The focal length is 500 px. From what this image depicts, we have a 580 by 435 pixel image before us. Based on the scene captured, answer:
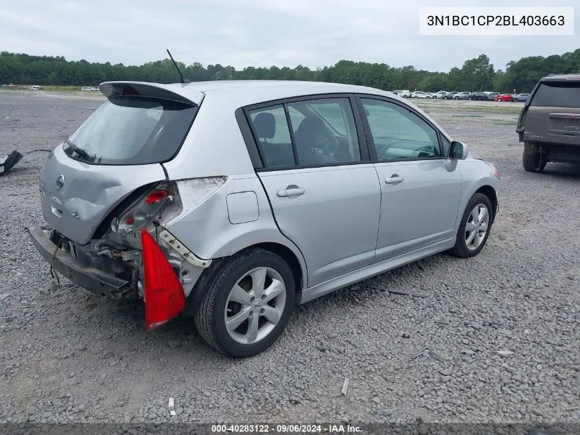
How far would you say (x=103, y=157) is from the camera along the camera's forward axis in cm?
313

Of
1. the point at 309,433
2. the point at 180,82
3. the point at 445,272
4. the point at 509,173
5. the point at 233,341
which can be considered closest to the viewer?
the point at 309,433

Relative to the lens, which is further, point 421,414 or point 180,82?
point 180,82

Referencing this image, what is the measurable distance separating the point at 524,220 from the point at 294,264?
14.7ft

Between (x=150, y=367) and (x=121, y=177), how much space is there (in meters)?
1.22

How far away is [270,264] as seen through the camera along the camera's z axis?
322 centimetres

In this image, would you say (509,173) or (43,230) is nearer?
(43,230)

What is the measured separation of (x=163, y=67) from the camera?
16438mm

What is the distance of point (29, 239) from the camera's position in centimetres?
539

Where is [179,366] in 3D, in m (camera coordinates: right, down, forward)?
(-0.70, 0.95, 3.20)

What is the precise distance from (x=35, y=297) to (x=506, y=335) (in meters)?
3.65

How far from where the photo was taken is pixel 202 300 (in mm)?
3012

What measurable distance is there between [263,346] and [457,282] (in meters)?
2.13

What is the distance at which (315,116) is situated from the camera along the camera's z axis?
147 inches

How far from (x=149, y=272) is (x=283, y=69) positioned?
100 ft

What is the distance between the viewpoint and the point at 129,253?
9.92ft

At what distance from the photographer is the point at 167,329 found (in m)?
3.63

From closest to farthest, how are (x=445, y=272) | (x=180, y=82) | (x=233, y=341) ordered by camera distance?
(x=233, y=341)
(x=180, y=82)
(x=445, y=272)

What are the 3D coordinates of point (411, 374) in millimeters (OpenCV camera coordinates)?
(761, 980, 3160)

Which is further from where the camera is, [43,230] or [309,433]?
[43,230]

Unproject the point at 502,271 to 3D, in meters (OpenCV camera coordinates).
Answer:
(2.05, 0.52, 4.86)

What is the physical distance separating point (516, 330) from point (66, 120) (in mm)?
21439

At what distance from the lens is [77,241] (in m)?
3.14
